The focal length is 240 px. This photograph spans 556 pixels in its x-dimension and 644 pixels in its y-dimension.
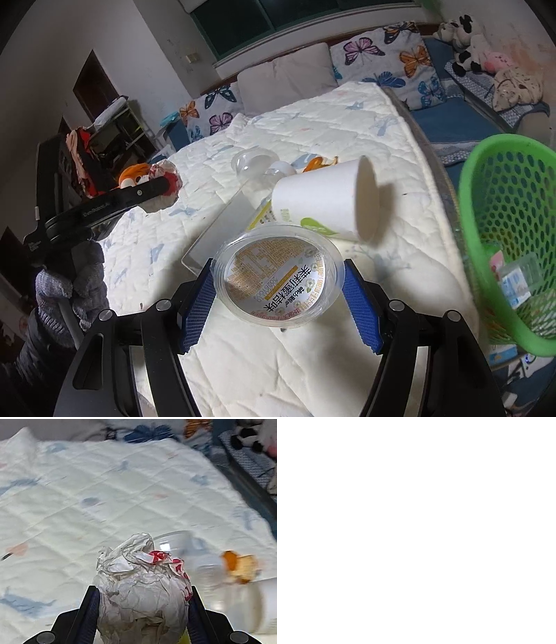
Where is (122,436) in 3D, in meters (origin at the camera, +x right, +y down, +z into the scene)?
(-0.074, -0.433, 1.058)

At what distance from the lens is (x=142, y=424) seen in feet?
3.434

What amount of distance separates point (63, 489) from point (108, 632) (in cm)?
29.1

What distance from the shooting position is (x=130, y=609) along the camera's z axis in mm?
98

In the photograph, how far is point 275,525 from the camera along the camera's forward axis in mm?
992

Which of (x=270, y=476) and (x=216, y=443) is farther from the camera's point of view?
(x=216, y=443)

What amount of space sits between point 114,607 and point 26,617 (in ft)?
0.458

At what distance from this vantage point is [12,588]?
21.4cm

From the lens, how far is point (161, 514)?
13.77 inches

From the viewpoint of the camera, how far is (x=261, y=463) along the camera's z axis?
1.106m

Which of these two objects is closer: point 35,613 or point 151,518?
point 35,613

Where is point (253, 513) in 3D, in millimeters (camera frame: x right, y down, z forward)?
(206, -33, 404)

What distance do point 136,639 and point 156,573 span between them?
0.032 metres

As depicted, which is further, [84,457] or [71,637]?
[84,457]

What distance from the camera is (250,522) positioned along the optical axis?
1.255 ft

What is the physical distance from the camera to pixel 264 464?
1.091 meters

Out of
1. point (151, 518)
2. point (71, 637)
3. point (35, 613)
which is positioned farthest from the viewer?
point (151, 518)

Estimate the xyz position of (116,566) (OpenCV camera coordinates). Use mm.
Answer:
(-10, 16, 112)

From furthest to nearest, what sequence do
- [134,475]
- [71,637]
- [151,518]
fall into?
[134,475]
[151,518]
[71,637]

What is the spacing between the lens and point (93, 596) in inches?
4.08

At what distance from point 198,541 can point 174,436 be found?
36.37 inches

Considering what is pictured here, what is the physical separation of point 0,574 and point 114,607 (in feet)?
0.592

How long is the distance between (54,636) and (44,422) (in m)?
1.044
